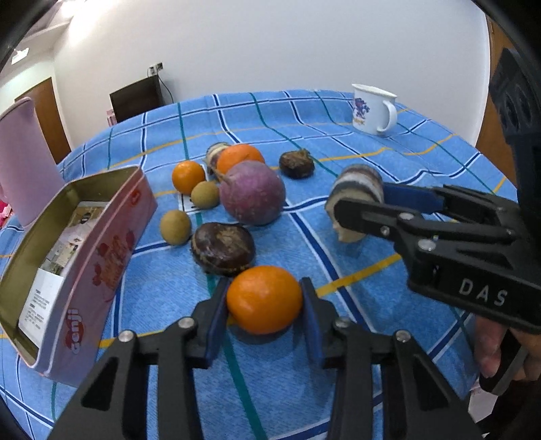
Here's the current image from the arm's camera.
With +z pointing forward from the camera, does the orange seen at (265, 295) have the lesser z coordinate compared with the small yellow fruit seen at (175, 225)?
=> yes
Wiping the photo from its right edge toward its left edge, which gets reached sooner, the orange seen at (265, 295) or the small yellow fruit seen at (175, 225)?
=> the orange
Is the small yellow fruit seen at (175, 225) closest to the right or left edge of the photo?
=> left
